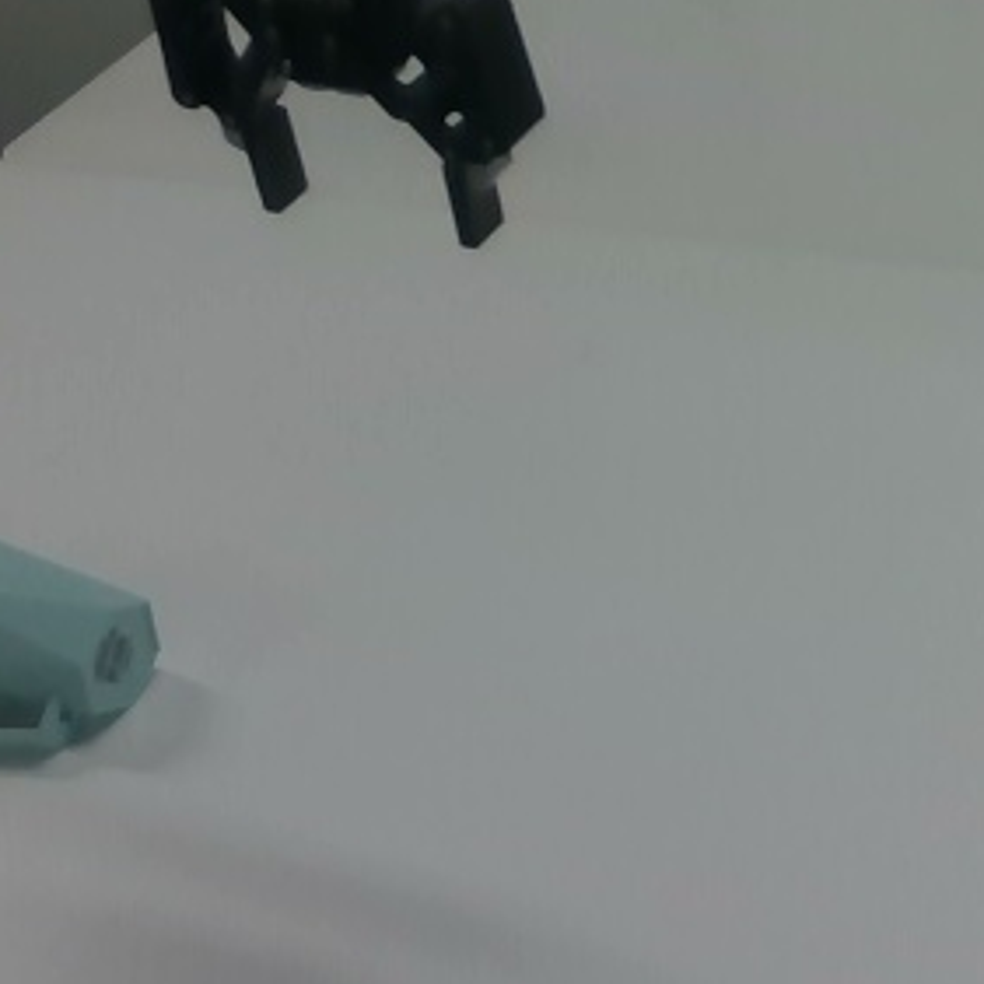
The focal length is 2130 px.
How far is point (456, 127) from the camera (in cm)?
73.9
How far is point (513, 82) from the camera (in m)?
0.736
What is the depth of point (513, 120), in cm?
73.2
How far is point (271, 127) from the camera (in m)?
0.799
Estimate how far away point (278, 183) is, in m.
0.808
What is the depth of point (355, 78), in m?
0.747
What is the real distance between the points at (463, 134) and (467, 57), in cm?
3.6
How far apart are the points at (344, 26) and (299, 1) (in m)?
0.023
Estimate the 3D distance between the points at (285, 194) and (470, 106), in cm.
12.0
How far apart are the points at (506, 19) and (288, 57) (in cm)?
8.7
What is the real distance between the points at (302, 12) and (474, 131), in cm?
7.4
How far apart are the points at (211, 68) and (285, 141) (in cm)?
3.8
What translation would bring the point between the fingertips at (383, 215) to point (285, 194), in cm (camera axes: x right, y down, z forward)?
-3.9, -0.9, 1.5
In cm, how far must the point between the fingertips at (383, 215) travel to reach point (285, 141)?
4.9
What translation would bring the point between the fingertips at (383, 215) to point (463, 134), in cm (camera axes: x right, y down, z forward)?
3.5, -2.4, -5.9
